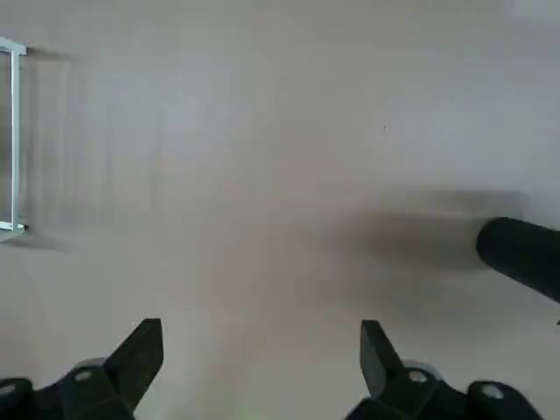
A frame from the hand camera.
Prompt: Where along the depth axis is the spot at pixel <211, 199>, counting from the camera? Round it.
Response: 0.59 metres

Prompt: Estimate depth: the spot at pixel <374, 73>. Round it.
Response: 0.55 metres

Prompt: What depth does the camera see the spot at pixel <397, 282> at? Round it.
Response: 0.62 metres

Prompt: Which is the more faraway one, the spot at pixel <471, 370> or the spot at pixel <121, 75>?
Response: The spot at pixel <471, 370>

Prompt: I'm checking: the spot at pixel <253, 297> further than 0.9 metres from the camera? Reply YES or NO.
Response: NO

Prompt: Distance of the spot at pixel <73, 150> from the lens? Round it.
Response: 0.57 metres

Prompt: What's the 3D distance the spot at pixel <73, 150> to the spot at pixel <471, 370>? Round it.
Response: 0.84 metres

